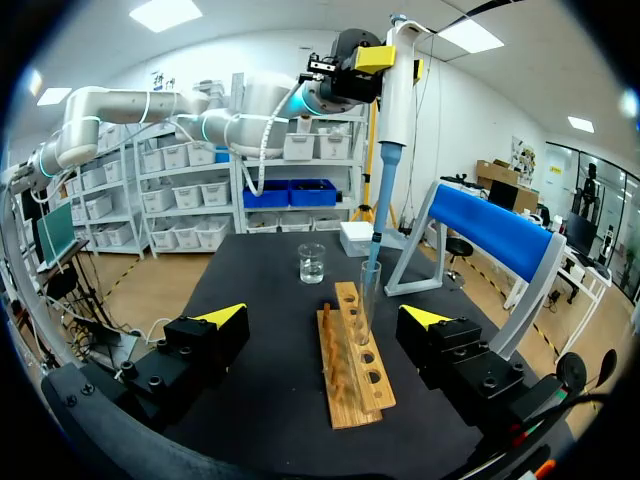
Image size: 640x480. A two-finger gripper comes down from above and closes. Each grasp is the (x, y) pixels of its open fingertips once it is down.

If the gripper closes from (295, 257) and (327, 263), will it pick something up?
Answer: Yes

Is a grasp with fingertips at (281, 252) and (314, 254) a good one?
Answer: No

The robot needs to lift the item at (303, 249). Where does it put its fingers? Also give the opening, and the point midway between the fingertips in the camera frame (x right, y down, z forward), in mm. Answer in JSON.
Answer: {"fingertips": [[294, 259], [329, 259]], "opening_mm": 84, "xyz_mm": [-31, 62, 513]}

